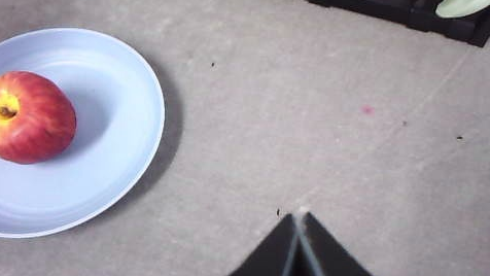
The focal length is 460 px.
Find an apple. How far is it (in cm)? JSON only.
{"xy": [21, 116], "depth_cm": 35.1}
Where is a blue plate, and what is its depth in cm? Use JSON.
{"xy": [110, 84], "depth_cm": 44.2}
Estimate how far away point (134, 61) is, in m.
0.433
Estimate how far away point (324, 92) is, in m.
0.461
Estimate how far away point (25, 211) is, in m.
0.384
